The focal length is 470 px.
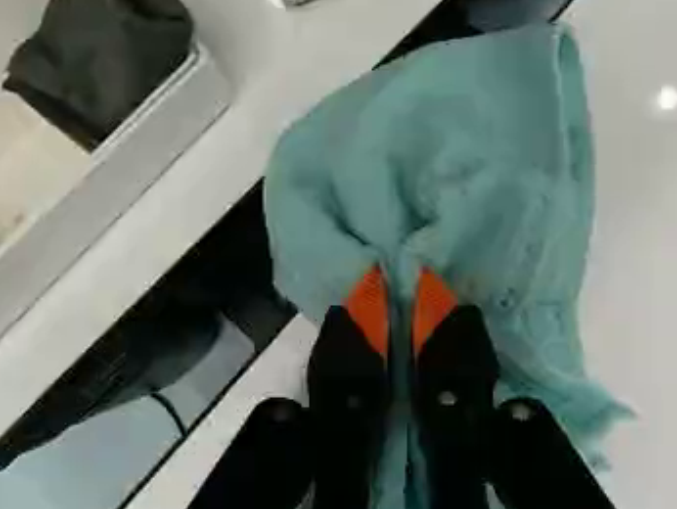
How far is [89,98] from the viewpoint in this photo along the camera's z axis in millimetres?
259

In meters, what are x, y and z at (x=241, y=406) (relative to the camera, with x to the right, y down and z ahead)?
(-0.040, 0.064, 0.212)

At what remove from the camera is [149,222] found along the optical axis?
28.9 cm

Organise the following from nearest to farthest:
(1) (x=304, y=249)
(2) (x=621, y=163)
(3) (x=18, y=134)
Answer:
1. (1) (x=304, y=249)
2. (2) (x=621, y=163)
3. (3) (x=18, y=134)

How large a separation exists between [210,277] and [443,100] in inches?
6.54

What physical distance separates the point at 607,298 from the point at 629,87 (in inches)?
4.36

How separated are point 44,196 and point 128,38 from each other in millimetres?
111

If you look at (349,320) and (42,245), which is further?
(42,245)

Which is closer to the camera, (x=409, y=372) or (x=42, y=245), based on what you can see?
(x=409, y=372)

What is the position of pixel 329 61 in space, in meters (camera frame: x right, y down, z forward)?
(-0.006, -0.125, 0.295)

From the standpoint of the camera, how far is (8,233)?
11.38 inches

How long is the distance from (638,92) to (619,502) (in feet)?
0.626

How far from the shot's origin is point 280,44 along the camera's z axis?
301 millimetres

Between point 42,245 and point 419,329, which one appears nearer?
point 419,329

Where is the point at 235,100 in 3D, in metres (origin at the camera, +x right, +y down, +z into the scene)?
(-0.064, -0.098, 0.298)

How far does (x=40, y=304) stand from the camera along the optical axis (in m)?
0.288

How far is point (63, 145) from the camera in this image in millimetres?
296

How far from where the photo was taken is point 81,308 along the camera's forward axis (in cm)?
28.5

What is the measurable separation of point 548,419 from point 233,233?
0.207m

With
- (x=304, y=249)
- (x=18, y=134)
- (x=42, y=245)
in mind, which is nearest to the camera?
(x=304, y=249)

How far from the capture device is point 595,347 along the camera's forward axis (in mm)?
199

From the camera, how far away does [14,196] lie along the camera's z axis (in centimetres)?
29.3

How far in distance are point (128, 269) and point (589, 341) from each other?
24.8 cm
